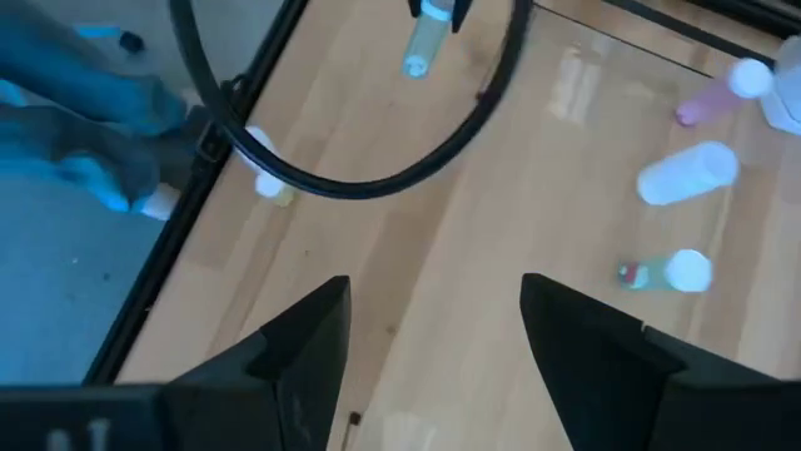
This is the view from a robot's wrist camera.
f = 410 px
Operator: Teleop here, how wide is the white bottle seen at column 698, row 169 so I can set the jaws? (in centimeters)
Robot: 3.2 cm
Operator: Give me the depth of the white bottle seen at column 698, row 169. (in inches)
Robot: 10.5 in
